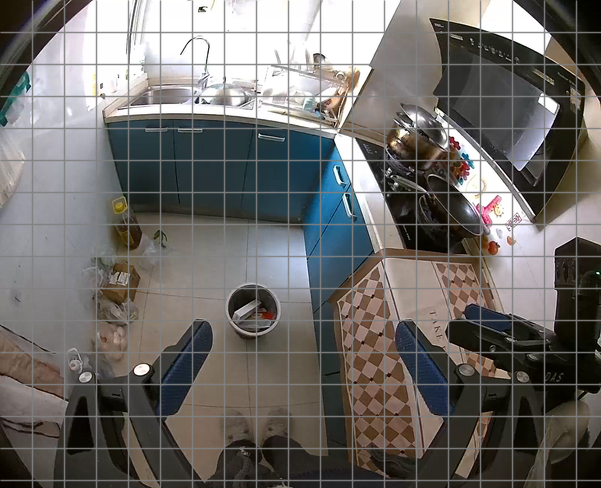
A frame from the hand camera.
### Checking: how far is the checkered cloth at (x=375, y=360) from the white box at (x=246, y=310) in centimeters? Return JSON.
{"value_cm": 64.1}

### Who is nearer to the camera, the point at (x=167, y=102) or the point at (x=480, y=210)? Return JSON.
{"value": "point at (x=480, y=210)"}

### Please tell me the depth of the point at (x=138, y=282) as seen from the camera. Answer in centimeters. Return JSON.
{"value_cm": 109.0}

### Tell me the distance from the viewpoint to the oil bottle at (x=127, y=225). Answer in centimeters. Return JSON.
{"value_cm": 105.0}

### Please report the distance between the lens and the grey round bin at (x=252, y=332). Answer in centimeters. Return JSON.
{"value_cm": 100.6}

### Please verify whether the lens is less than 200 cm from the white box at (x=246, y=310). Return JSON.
{"value": true}

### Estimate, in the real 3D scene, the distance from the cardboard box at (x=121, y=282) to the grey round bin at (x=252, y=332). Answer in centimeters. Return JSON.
{"value_cm": 77.2}

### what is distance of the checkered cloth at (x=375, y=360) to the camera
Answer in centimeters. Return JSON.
{"value_cm": 58.8}

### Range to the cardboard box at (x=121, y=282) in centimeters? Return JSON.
{"value_cm": 92.7}

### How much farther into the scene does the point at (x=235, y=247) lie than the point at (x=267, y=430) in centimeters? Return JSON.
{"value_cm": 55.7}

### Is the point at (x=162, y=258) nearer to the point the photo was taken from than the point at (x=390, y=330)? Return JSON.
{"value": false}

